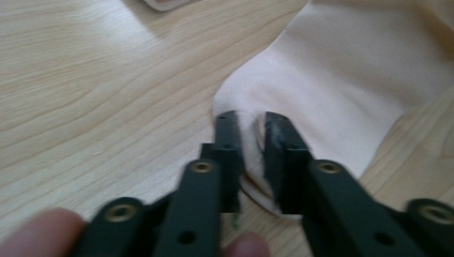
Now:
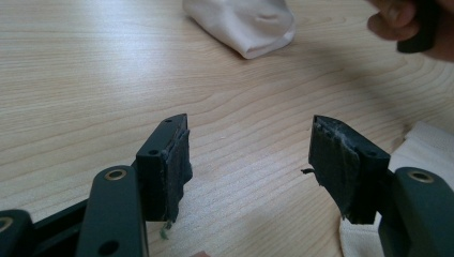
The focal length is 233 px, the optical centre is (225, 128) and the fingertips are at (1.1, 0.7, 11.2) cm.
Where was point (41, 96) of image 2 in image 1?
out of view
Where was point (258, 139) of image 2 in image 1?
[151, 146]
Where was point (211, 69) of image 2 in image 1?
[100, 47]
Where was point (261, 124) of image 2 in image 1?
[160, 121]
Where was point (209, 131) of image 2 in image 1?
[78, 146]
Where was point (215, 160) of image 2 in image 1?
[81, 190]
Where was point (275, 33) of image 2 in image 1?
out of view
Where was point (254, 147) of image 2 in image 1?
[142, 159]
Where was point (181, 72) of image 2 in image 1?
[52, 62]
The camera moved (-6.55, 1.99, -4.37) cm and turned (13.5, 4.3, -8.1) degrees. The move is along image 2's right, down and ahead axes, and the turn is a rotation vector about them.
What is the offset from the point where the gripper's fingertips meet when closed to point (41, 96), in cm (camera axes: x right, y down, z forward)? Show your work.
Same point in image 1: out of view, so can't triangulate
Depth ~ 12.1 cm
Right of the camera ~ -9.7 cm
Down from the camera ~ -1.6 cm
Offset = (right, down, depth) - fingertips = (-9.7, -1.6, 12.1) - (1.1, 0.7, 11.2) = (-10.8, -2.3, 0.9) cm
Is that point where the fingertips would close? no
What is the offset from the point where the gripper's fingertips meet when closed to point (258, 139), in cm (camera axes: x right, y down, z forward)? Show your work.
Same point in image 1: (151, 146)
Lens distortion: small
Without the rotation = (151, 146) rotated by (-13.5, -4.3, 8.1) degrees = (122, 192)
Parallax in x = 122 - 258 = -136 px
Pixels from centre = 122 - 225 = -103 px
Depth = (focal length * move right - pixels from centre * move ahead) / parallax = (233 * (-6.55) - (-103) * (-4.37)) / (-136) = (-1526.15 - 450.11) / (-136) = -1976.26 / (-136) = 14.5 cm
Right of the camera = (x - centre x) * depth / focal length = (258 - 225) * 14.5 / 233 = 2.1 cm
Down from the camera = (y - centre y) * depth / focal length = (139 - 128) * 14.5 / 233 = 0.7 cm
Offset = (right, down, depth) - fingertips = (2.1, 0.7, 14.5) - (1.1, 0.7, 11.2) = (1.0, 0.0, 3.3) cm
Is that point where the fingertips would close? no
